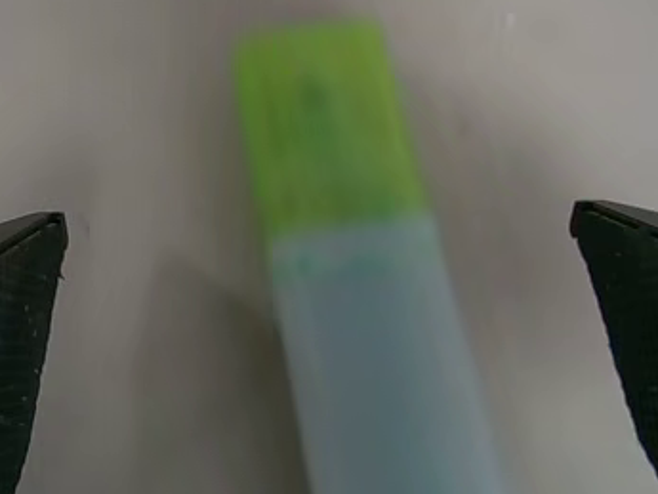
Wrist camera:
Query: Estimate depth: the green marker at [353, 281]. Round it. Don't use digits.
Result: Eleven centimetres.
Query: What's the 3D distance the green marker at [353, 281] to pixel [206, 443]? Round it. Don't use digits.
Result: Three centimetres.
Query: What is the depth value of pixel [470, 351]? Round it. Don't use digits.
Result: Twelve centimetres.
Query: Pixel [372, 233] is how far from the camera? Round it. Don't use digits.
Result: Twelve centimetres.
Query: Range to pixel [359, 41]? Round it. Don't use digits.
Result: Thirteen centimetres.
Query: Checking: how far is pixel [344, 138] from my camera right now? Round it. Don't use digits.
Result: Twelve centimetres.
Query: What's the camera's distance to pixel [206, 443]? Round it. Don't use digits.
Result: Twelve centimetres.
